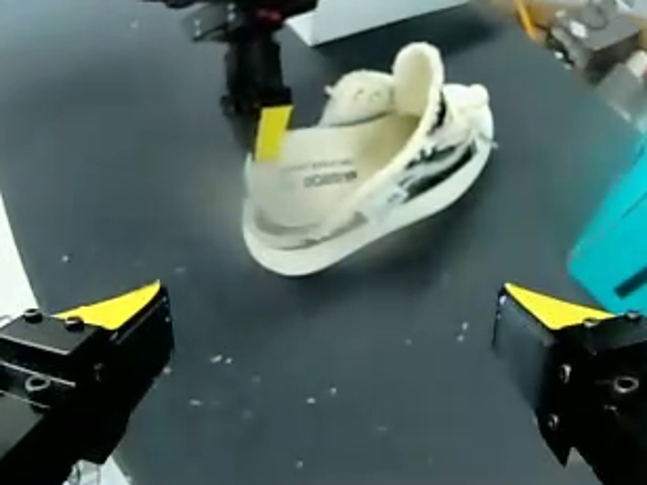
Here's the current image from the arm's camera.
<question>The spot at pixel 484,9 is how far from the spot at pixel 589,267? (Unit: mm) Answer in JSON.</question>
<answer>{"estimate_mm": 433}</answer>
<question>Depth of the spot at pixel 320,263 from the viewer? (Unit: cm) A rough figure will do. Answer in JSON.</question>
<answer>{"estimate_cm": 33}</answer>
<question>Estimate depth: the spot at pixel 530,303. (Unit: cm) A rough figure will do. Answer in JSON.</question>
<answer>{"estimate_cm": 11}</answer>
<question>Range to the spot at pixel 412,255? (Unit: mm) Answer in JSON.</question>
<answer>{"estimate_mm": 368}</answer>
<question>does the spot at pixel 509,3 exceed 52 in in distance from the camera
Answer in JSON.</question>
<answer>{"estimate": true}</answer>
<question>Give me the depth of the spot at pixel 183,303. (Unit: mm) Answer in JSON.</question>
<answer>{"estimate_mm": 323}</answer>
